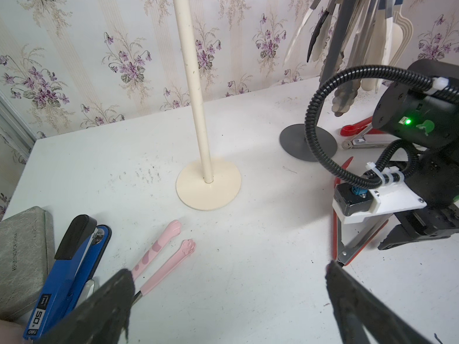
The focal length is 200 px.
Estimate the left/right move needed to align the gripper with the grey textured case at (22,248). From here, 32.2 cm left.
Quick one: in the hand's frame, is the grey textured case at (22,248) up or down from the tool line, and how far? Shift 15.6 cm down.
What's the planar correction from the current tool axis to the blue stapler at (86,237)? Go 22.4 cm left and 14.3 cm down.
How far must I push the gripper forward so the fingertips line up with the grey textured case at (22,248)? 15.6 cm from the fingertips.
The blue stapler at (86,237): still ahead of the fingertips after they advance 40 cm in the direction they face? no
